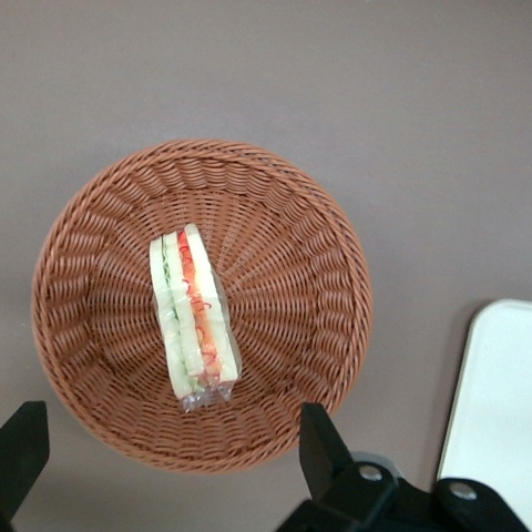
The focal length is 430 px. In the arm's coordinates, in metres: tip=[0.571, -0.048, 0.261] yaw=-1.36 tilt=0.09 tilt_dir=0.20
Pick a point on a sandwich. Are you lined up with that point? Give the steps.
Sandwich: pixel (193, 316)
Going straight down, the gripper lands at: (191, 328)
Error right in the picture ≈ 0.001 m
Error up in the picture ≈ 0.007 m
Picture right, in the arm's axes = (cos(yaw), sin(yaw)) = (cos(-1.36), sin(-1.36)) = (0.209, -0.978)
Picture up, in the arm's axes = (-sin(yaw), cos(yaw)) = (0.978, 0.209)
Move = error right × picture right + error up × picture up = 0.001 × (0.209, -0.978) + 0.007 × (0.978, 0.209) = (0.007, 0.000) m
Goal = tip + move = (0.571, -0.048) + (0.007, 0.000) = (0.578, -0.048) m
Distance to move = √(0.007² + 0.000²) = 0.007 m
Lined up (within 0.02 m)? 0.007 < 0.02, so yes
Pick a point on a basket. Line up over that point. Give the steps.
Basket: pixel (317, 261)
Going straight down, the gripper lands at: (191, 328)
Error right in the picture ≈ 0.114 m
Error up in the picture ≈ 0.043 m
Picture right, in the arm's axes = (cos(yaw), sin(yaw)) = (cos(-1.36), sin(-1.36)) = (0.209, -0.978)
Picture up, in the arm's axes = (-sin(yaw), cos(yaw)) = (0.978, 0.209)
Move = error right × picture right + error up × picture up = 0.114 × (0.209, -0.978) + 0.043 × (0.978, 0.209) = (0.066, -0.103) m
Goal = tip + move = (0.571, -0.048) + (0.066, -0.103) = (0.637, -0.151) m
Distance to move = √(0.066² + (-0.103)²) = 0.122 m
Lined up before the move (within 0.02 m)? 0.122 ≥ 0.02, so no
